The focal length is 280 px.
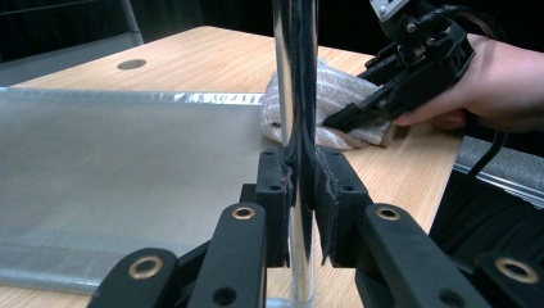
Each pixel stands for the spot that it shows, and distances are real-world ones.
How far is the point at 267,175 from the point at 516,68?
251mm

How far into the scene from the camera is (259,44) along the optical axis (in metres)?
0.56

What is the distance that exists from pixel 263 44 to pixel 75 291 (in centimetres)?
50.3

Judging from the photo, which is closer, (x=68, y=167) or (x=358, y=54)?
(x=68, y=167)

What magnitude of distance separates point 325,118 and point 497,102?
14.4 cm

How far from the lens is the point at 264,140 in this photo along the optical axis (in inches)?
11.93

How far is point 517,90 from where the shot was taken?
0.23 m

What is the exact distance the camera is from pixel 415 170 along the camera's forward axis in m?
0.26

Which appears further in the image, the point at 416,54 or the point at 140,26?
the point at 140,26

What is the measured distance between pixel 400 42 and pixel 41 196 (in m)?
0.34

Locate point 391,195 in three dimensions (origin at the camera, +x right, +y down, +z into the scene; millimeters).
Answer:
(101, 35, 235)

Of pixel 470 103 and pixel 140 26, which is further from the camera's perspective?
pixel 140 26

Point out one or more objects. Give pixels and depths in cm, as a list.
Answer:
- towel (340, 90): 27.4 cm

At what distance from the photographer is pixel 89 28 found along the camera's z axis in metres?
1.57

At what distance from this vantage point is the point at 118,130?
12.94 inches

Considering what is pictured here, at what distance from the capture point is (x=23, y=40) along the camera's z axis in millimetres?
1445

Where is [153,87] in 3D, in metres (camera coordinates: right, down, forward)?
(-0.180, -0.100, 0.418)

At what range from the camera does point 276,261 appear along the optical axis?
82 millimetres
